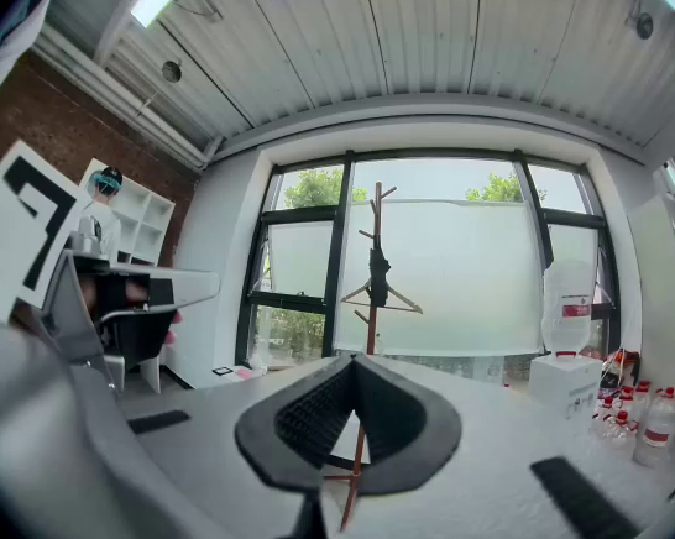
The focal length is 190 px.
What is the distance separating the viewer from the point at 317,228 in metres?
1.741

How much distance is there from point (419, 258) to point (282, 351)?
144.6cm

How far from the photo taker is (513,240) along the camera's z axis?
3.565 ft

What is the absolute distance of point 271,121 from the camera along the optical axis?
65.95 inches

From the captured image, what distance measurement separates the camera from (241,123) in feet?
5.528

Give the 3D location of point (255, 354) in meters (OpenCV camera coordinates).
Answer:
(-0.799, 0.815, 1.656)

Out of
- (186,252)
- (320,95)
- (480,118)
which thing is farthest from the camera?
(186,252)

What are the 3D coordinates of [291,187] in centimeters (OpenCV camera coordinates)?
(-52.8, -91.6, 196.4)

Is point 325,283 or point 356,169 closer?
point 325,283

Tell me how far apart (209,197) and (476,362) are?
308.0 centimetres

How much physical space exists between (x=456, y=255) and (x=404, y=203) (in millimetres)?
606

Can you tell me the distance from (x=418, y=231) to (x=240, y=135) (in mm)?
2279

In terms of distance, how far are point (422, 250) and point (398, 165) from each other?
2.913ft

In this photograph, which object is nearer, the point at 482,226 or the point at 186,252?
the point at 482,226

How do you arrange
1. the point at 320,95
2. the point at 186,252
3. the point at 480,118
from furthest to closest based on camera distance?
the point at 186,252
the point at 320,95
the point at 480,118

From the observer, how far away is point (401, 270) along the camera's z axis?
4.521 feet

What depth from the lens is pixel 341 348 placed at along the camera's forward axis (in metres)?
1.381

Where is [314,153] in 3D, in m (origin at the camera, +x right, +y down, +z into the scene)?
(-0.257, -1.216, 1.774)

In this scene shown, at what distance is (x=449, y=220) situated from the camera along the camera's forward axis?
1.304 m

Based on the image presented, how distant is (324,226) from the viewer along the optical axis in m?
1.714

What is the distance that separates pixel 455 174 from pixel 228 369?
8.698 ft

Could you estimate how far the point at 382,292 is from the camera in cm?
73.0

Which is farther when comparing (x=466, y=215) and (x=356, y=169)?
(x=356, y=169)
